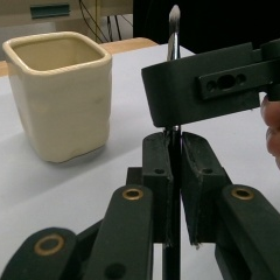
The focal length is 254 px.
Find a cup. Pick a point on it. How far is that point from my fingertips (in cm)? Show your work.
Where the fingertips would meet: at (168, 156), depth ≈ 11.4 cm
Cup: at (58, 98), depth ≈ 21.3 cm
Forward = object depth − fingertip depth = 21.3 − 11.4 = 9.9 cm
Right of the fingertips ≈ -8.4 cm
Down from the fingertips ≈ -4.3 cm
Distance = √(forward² + right² + down²) = √(9.9² + (-8.4)² + (-4.3)²) = 13.7 cm
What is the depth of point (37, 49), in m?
0.254
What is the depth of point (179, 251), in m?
0.089
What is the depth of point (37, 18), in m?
1.363
